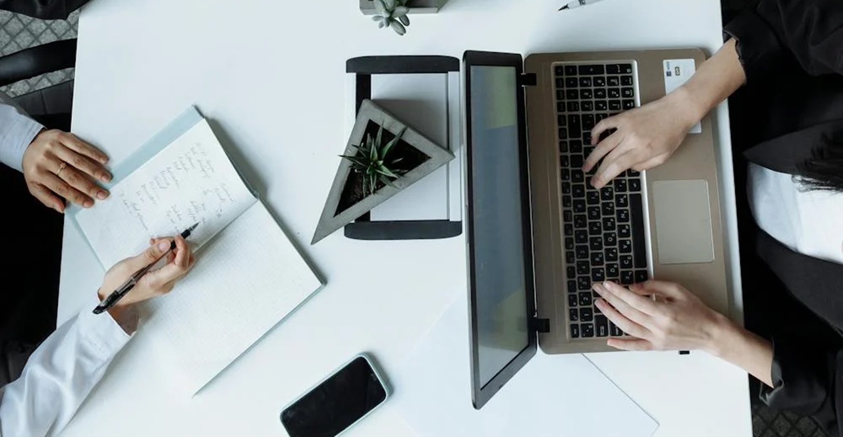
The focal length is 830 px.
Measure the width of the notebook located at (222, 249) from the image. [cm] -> Side to side, the width of the notebook located at (222, 249) is about 26.4 centimeters.
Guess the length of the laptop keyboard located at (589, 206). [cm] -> The longest visible dimension of the laptop keyboard located at (589, 206) is 31.1 centimeters.
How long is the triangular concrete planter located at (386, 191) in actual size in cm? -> The length of the triangular concrete planter located at (386, 191) is about 17.2 centimeters.
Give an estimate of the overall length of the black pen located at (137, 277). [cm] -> The physical length of the black pen located at (137, 277) comes to roughly 15.2 centimeters.
